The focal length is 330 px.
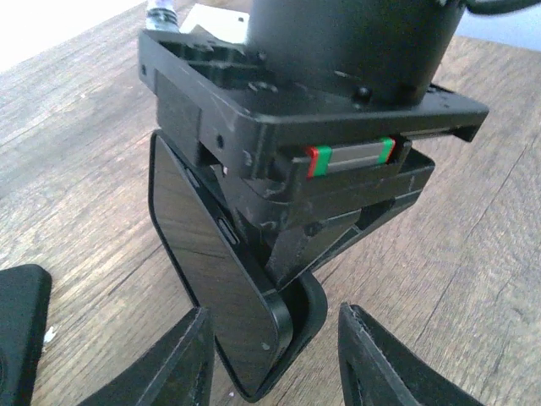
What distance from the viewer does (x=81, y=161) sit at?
0.971ft

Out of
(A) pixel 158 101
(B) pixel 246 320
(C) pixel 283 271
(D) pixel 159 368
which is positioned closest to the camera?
(D) pixel 159 368

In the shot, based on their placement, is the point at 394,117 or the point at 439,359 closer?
the point at 394,117

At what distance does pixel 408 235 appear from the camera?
0.214m

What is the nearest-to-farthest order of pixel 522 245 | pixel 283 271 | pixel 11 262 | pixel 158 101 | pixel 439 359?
pixel 158 101, pixel 283 271, pixel 439 359, pixel 522 245, pixel 11 262

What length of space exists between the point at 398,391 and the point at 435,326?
0.480ft

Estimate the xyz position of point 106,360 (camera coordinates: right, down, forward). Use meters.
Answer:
(-0.094, 0.087, 0.184)

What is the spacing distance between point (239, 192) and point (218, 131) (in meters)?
0.017

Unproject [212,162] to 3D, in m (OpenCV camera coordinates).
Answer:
(-0.015, -0.010, 0.080)

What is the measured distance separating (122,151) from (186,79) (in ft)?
0.838

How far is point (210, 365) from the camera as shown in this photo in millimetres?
88

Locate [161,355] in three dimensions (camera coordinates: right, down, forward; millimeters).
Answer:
(-22, 29, 65)

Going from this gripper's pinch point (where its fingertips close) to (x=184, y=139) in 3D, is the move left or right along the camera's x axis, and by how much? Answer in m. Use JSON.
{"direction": "left", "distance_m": 0.022}

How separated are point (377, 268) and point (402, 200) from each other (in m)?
0.103

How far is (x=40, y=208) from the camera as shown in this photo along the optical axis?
0.870 ft

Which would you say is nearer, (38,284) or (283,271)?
(283,271)

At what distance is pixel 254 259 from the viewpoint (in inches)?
5.49

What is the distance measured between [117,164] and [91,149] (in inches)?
1.57

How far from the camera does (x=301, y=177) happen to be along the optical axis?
0.229ft

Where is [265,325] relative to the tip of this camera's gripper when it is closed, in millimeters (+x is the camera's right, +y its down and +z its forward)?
(-4, 12, 34)

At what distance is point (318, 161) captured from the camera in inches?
2.78

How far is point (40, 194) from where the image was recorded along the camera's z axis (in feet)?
0.906

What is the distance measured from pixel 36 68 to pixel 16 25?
0.062 m

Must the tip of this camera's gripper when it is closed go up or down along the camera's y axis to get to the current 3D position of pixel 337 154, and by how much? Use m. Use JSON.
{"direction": "up", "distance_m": 0.046}

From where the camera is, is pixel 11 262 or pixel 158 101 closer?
pixel 158 101

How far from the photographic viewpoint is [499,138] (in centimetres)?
26.0

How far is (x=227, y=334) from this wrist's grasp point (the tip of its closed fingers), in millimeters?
76
